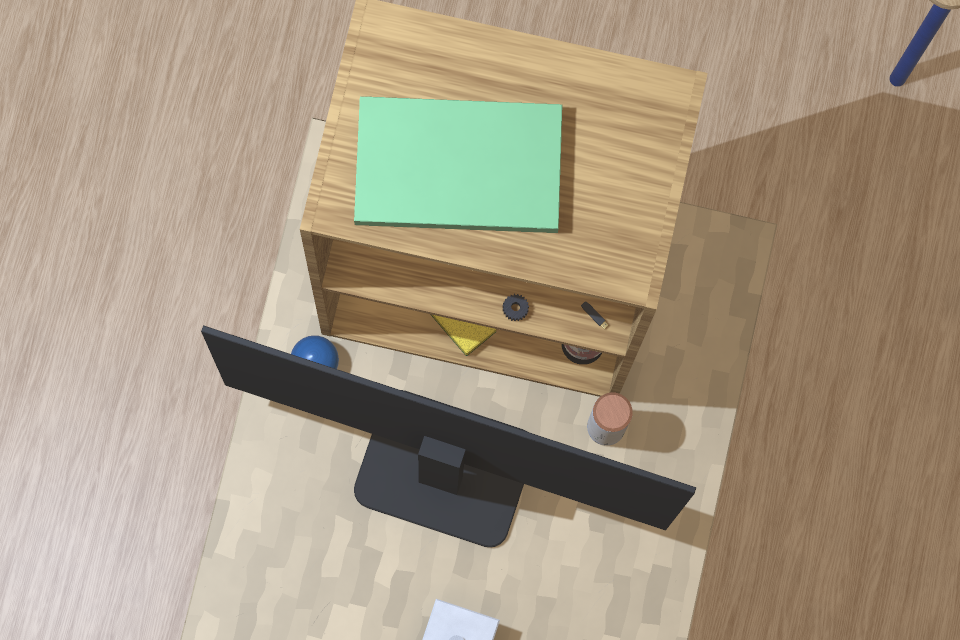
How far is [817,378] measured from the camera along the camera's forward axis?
437.9 centimetres

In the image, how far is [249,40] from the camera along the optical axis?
14.673 feet

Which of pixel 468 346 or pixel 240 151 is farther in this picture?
pixel 240 151

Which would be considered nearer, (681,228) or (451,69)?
(451,69)

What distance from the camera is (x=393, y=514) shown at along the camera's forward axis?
11.725 ft

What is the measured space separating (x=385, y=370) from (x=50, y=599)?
954mm

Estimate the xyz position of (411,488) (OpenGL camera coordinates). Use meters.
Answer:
(-0.094, -0.230, -3.581)

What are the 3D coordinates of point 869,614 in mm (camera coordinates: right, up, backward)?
(640, -484, -4304)

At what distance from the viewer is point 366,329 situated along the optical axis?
142.51 inches

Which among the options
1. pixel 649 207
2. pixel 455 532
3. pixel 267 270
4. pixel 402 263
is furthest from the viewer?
pixel 267 270

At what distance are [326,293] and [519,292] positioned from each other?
265mm

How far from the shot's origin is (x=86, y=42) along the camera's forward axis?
4466mm

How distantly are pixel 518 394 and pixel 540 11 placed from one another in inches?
42.47

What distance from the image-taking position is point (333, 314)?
11.788 feet

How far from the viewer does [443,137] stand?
9.851 feet

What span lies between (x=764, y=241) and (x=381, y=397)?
762 millimetres

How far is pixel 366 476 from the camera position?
3.583 m
